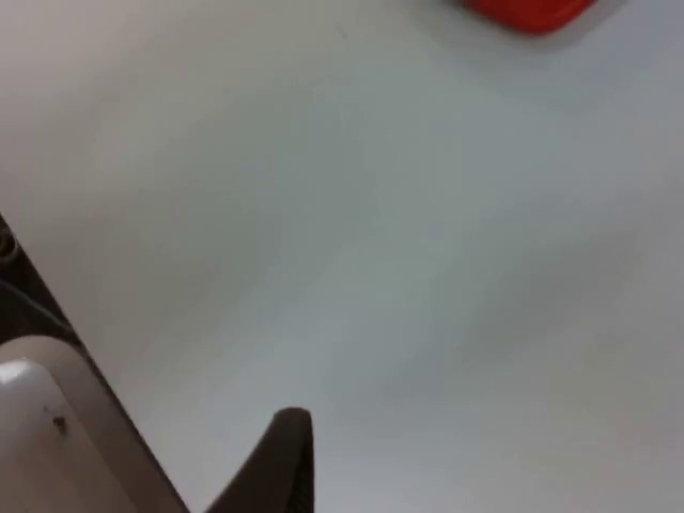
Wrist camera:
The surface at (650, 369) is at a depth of 0.323 m.
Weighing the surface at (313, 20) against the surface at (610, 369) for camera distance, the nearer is the surface at (610, 369).
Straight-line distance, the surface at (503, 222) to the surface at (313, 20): 0.159 m.
